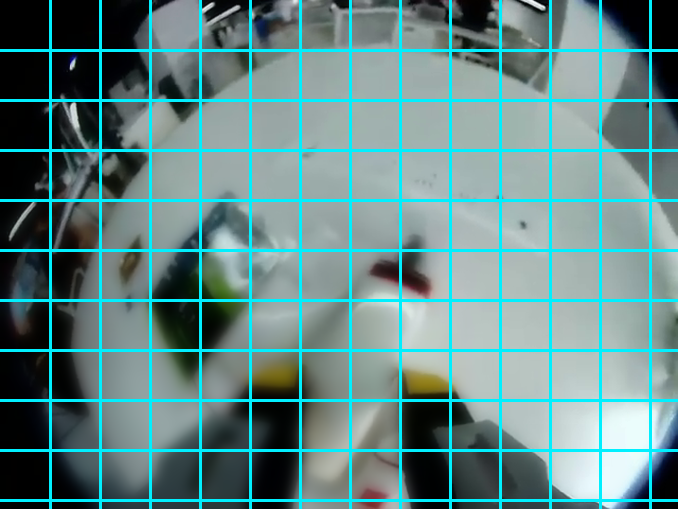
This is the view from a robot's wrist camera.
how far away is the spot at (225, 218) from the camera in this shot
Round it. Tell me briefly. About 20 centimeters.
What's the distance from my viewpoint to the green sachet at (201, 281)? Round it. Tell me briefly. Roughly 18 centimeters from the viewpoint.
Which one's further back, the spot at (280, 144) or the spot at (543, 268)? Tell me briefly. The spot at (280, 144) is further away.
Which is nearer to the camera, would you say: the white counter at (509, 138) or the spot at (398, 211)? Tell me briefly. the spot at (398, 211)
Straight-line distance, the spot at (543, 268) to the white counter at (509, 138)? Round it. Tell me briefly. Looks like 20 centimeters.
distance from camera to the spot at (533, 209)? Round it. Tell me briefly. Depth: 17 centimeters.
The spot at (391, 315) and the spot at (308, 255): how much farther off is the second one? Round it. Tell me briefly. It's 7 centimeters farther away.
